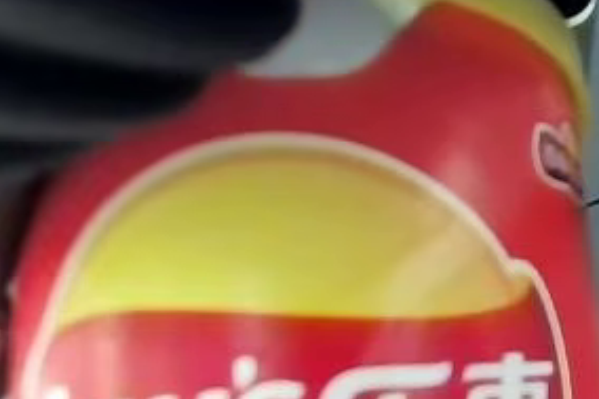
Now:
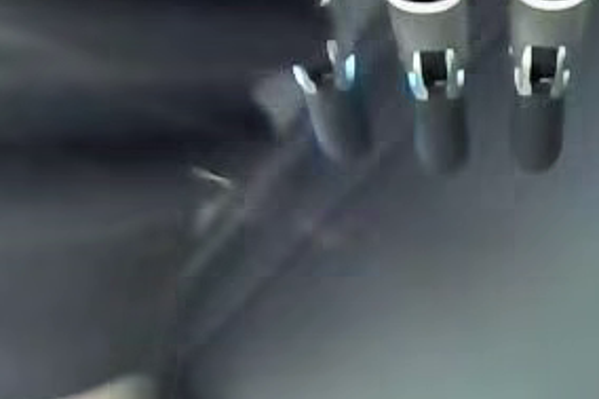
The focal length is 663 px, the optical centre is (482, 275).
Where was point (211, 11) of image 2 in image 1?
on the gripper
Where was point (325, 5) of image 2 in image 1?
on the gripper
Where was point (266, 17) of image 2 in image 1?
on the gripper
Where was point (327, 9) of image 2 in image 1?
on the gripper
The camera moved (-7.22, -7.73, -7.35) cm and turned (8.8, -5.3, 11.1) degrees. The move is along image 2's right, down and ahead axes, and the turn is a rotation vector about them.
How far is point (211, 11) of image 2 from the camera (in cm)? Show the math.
Match in image 1: it moves with the camera, so can't triangulate
Depth: about 6.4 cm
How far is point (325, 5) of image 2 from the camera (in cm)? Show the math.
Match in image 1: it moves with the camera, so can't triangulate
Depth: about 7.1 cm
